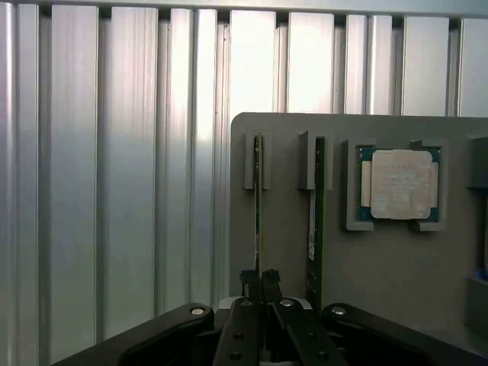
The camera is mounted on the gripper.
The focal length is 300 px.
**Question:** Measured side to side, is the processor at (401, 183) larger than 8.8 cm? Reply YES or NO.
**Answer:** NO

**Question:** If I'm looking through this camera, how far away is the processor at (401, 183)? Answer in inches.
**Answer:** 7.3 in

